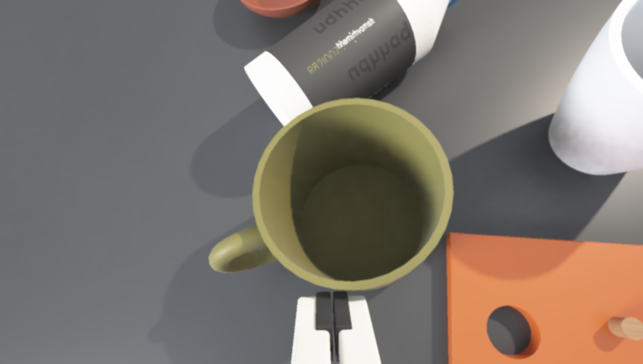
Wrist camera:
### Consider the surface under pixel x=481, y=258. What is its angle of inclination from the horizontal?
0 deg

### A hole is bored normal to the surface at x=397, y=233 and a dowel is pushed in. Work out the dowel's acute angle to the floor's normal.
0 deg

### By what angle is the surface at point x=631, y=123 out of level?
84 deg

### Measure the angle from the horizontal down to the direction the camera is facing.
68 deg

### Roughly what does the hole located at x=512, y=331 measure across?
2.4 centimeters

